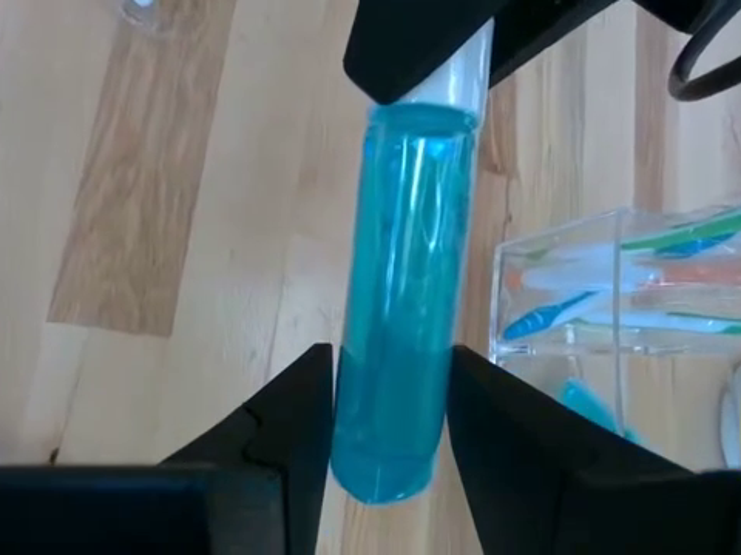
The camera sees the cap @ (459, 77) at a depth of 3 in.
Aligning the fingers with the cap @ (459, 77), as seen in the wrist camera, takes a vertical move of 2 in up.
